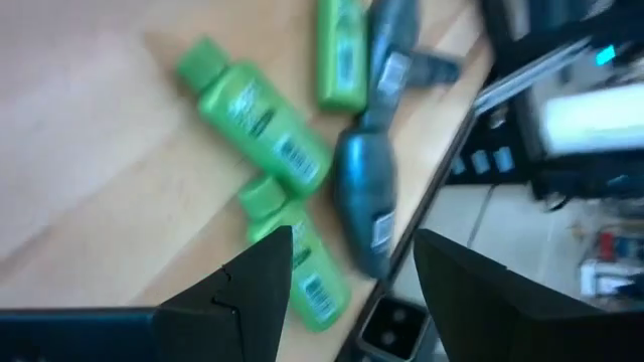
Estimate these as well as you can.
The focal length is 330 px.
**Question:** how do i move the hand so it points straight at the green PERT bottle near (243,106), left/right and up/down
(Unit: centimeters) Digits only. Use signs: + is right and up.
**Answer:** -5, +4

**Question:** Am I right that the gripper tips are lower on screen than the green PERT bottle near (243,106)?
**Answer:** yes

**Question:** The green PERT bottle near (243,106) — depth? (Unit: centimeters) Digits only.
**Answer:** 16

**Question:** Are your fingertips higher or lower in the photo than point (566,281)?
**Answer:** higher

